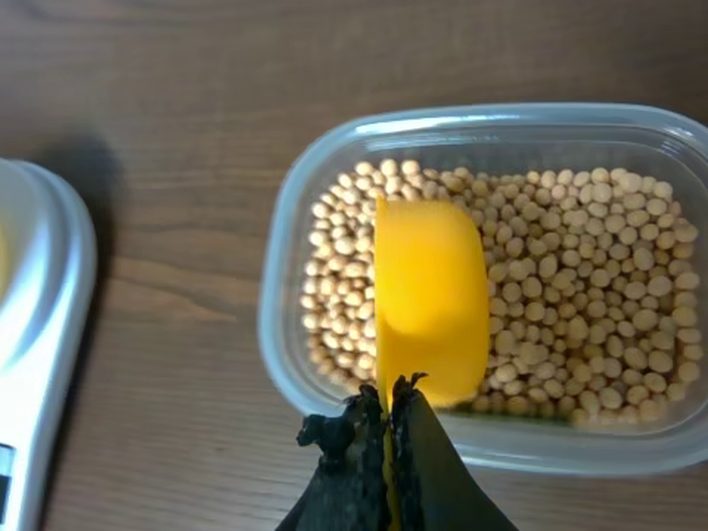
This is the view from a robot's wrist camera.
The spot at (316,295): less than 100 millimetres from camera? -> no
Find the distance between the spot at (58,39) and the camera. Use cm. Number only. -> 36.7
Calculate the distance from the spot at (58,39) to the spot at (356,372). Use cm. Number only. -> 36.3
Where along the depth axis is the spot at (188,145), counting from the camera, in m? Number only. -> 0.302
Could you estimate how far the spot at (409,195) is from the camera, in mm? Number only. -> 189
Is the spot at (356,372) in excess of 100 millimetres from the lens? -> yes
